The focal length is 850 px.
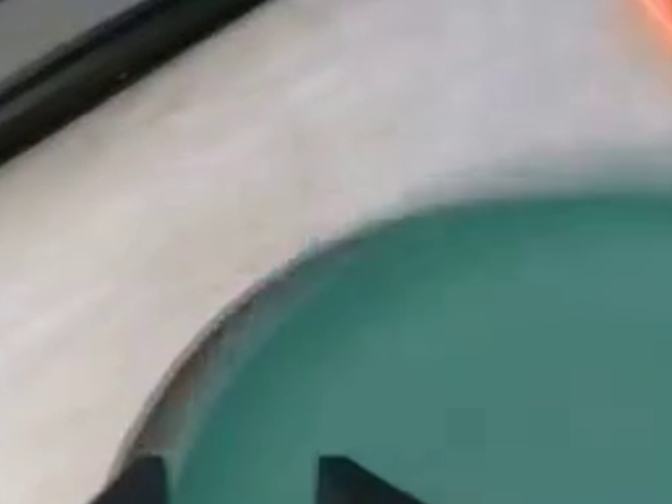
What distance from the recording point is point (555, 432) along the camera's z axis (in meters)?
0.23

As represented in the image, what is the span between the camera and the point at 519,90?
0.34m

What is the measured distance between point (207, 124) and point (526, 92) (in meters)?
0.12

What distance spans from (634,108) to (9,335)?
0.765ft

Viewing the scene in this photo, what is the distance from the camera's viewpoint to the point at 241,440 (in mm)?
212

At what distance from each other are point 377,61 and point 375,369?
0.15 m

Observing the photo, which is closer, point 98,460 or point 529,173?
point 98,460

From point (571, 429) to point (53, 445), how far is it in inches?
5.34

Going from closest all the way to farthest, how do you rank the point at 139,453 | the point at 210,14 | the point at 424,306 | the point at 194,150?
the point at 139,453 < the point at 424,306 < the point at 194,150 < the point at 210,14

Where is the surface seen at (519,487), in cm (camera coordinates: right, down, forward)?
(4.4, 5.8, 21.7)

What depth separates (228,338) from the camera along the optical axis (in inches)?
9.21

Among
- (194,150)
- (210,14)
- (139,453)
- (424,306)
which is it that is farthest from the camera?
(210,14)

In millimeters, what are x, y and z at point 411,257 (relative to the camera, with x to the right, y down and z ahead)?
(21, 2, 258)

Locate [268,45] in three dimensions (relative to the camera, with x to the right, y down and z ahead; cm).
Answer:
(-2.8, -8.0, 34.1)

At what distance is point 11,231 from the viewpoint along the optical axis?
0.27m

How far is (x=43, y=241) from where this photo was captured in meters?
0.26

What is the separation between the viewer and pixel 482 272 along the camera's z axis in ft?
0.85

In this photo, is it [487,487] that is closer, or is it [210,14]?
[487,487]

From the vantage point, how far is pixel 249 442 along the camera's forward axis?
0.697 ft

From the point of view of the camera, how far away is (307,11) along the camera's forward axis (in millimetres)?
357

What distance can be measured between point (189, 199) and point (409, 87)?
3.85 inches

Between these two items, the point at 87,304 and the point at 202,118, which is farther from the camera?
the point at 202,118

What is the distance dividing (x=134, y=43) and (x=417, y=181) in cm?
11.7
